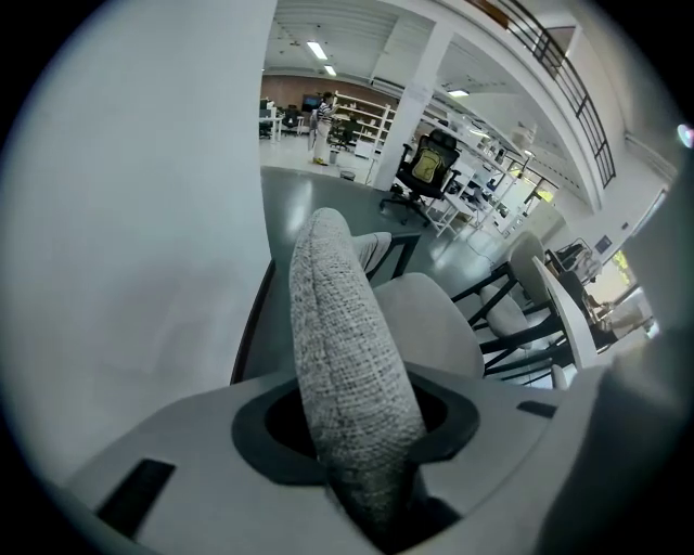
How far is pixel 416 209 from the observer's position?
68.88 inches

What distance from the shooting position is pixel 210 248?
1.156 feet

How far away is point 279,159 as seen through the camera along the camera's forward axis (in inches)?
104.09

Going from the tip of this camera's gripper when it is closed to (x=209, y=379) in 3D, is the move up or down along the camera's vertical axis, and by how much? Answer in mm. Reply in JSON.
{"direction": "down", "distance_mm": 262}

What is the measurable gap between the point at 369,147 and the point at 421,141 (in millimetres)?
3469

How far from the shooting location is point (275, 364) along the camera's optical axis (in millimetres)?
669

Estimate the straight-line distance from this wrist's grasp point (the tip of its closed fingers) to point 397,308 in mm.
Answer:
358

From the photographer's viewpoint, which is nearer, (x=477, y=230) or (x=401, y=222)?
(x=401, y=222)

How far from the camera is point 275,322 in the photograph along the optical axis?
0.777m

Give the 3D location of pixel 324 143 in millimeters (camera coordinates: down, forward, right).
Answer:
(-2793, 2759, -495)

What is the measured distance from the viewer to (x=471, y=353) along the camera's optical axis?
0.348 metres

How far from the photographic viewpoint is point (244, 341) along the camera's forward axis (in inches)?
24.52

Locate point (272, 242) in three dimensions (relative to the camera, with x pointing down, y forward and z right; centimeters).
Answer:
(-26.6, 108.0, -53.9)

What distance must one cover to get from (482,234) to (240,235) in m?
3.514

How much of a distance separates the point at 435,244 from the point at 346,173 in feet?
5.266

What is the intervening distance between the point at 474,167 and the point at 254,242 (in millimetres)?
2818

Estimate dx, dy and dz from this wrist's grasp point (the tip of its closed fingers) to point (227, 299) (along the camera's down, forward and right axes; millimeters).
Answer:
(14, 364, -417)

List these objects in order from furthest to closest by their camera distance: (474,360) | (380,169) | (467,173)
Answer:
(380,169)
(467,173)
(474,360)

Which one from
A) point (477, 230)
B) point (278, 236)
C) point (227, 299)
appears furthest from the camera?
point (477, 230)

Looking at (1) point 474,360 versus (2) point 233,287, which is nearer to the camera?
(1) point 474,360

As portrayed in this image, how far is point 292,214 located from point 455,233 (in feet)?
6.393

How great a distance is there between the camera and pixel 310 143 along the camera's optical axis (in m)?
2.740

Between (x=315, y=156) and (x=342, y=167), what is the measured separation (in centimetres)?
62.7

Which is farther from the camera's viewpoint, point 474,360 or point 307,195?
point 307,195

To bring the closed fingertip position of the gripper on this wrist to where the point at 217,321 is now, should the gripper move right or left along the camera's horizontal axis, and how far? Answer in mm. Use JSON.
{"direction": "left", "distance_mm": 420}

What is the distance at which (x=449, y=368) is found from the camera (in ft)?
1.054

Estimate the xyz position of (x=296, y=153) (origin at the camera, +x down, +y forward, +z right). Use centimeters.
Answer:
(-295.2, 315.6, -122.0)
